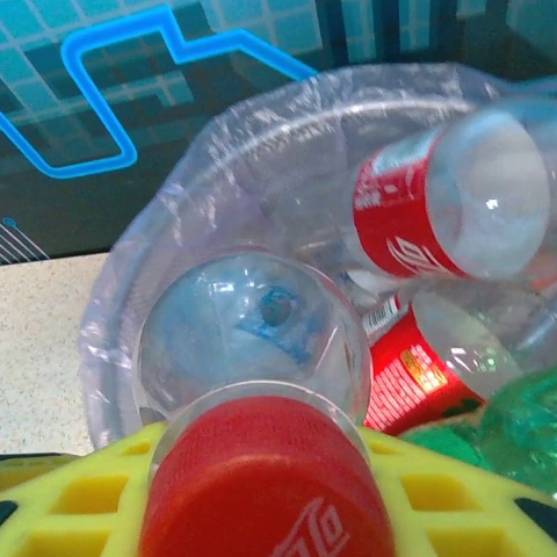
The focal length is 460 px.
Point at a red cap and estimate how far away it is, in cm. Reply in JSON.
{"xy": [262, 478], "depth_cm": 5.2}
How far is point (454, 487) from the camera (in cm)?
6.8
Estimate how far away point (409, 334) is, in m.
0.198
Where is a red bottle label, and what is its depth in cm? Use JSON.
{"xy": [414, 391], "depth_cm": 19.1}
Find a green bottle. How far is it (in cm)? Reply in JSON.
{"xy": [549, 432], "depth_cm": 12.3}
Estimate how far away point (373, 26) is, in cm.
36.6
